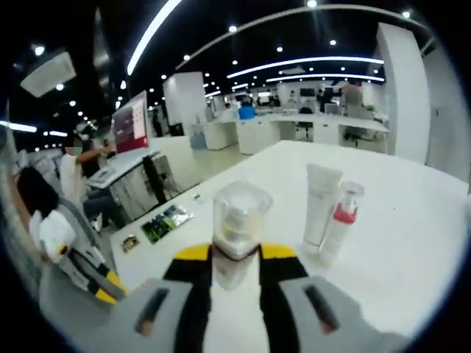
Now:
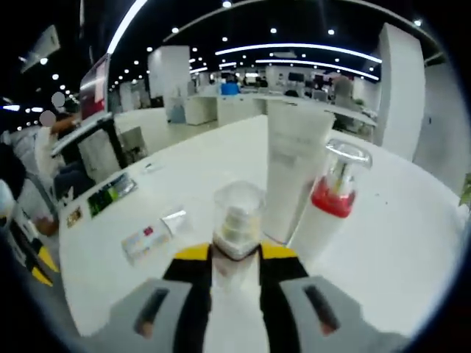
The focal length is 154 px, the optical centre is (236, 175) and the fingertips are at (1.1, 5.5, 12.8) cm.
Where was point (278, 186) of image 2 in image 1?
[315, 210]
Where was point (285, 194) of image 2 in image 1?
[319, 214]
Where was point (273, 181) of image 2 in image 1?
[312, 207]
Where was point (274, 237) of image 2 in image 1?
[313, 242]
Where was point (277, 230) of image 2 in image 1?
[315, 237]
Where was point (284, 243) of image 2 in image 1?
[318, 245]
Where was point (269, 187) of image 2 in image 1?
[309, 209]
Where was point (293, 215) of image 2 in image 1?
[324, 226]
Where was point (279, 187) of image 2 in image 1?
[316, 209]
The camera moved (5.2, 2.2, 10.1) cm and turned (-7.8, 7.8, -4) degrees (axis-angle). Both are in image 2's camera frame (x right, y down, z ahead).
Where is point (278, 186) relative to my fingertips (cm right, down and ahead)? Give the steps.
Match in image 1: (315, 210)
Lens distortion: too large to triangulate
Depth: about 13.7 cm
Right of the camera: about 3.9 cm
Down from the camera: about 1.0 cm
Offset = (right, down, depth) - fingertips = (3.9, 1.0, 13.7) - (1.1, 5.5, 12.8) = (2.8, -4.5, 0.9) cm
Would the fingertips close on that exact spot? no
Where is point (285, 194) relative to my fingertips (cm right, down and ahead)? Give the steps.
Match in image 1: (319, 214)
Lens distortion: too large to triangulate
Depth: about 13.5 cm
Right of the camera: about 4.5 cm
Down from the camera: about 1.7 cm
Offset = (right, down, depth) - fingertips = (4.5, 1.7, 13.5) - (1.1, 5.5, 12.8) = (3.4, -3.8, 0.7) cm
Would the fingertips close on that exact spot? no
